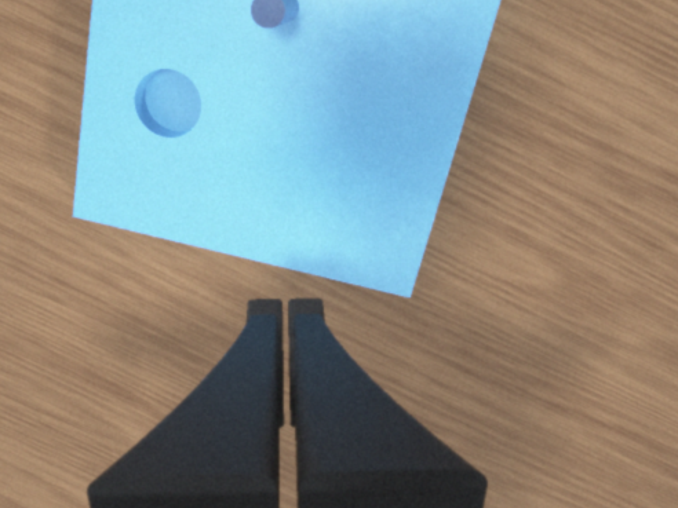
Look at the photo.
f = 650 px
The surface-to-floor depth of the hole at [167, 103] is 0.009 metres.
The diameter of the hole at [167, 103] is 0.018 metres.
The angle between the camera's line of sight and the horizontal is 67 deg.
